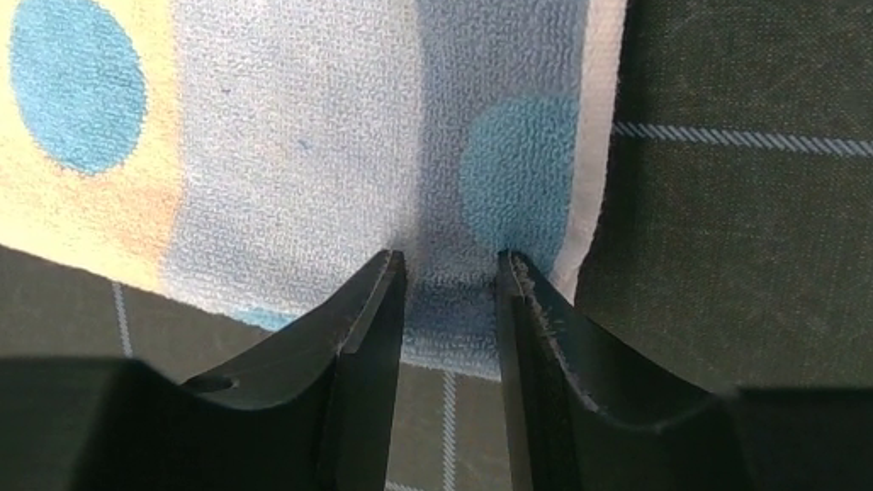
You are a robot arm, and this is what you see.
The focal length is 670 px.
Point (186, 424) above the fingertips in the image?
No.

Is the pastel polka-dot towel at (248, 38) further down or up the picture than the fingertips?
The pastel polka-dot towel at (248, 38) is further up in the picture.

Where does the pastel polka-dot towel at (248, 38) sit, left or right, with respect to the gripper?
Hmm, left.

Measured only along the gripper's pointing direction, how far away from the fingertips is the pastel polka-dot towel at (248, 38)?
3.6 centimetres along the approach axis.

